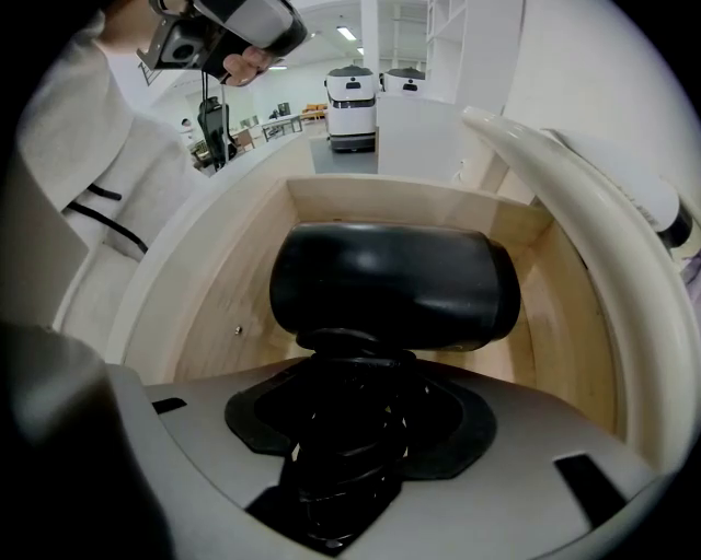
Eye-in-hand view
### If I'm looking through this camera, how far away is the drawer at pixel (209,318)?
~72 millimetres

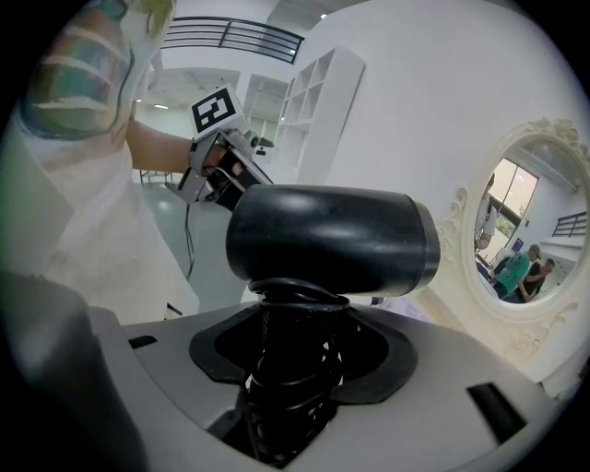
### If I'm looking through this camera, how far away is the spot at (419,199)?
~489 millimetres

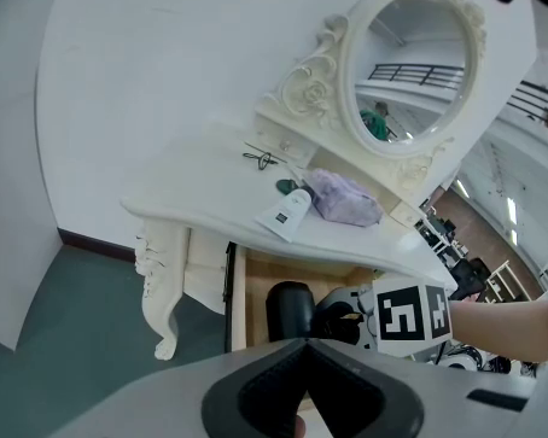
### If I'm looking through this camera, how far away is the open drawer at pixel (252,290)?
~304 millimetres

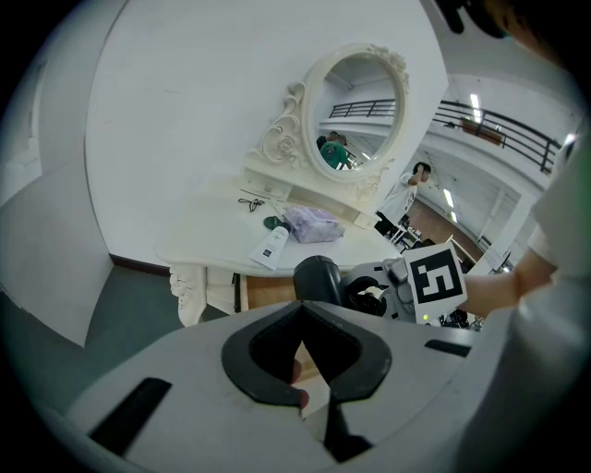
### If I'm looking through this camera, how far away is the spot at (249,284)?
~341 millimetres

